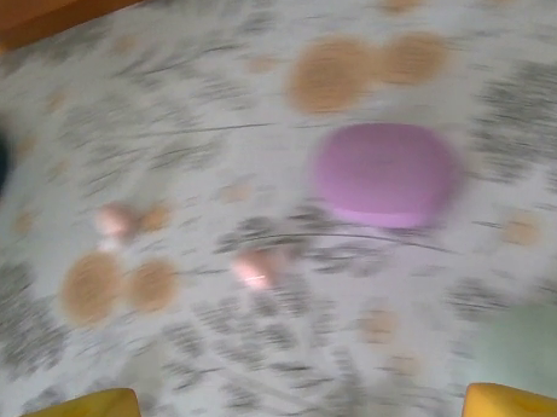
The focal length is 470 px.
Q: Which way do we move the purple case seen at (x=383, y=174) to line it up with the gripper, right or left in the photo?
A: left
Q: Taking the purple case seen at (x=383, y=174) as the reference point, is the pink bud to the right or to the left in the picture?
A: left
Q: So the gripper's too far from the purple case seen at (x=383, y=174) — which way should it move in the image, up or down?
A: up
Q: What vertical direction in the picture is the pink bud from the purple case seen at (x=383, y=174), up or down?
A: down
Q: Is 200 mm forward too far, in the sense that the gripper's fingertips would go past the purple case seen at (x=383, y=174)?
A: yes
